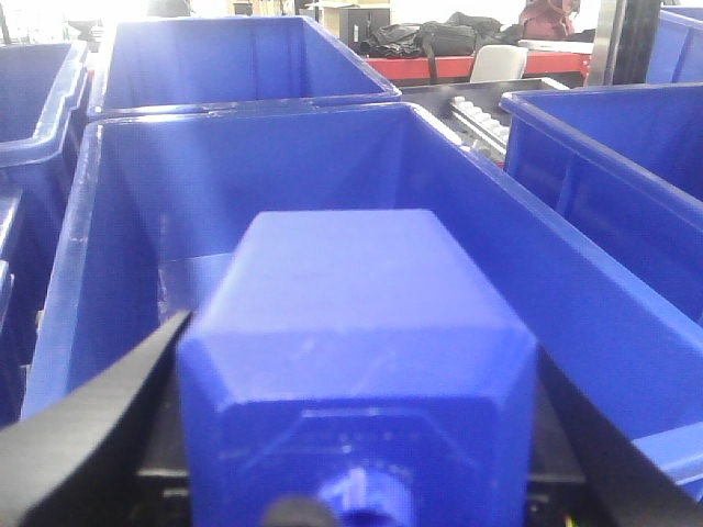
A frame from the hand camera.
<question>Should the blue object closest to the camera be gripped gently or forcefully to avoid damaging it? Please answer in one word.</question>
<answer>Gently</answer>
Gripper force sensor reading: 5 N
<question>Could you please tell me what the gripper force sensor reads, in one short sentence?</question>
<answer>The gripper force sensor reads 5 N.</answer>
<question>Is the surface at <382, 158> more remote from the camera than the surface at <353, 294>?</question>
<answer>yep</answer>
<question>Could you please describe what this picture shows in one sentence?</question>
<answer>A blue object is close to the camera in front of several open blue plastic bins, with bags and other items in the background.</answer>
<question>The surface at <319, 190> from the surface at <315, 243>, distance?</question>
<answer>about 20.8 in</answer>
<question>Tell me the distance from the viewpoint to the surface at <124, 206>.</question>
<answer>about 20.5 in</answer>
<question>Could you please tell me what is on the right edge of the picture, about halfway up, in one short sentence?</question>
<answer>It is a blue plastic bin.</answer>
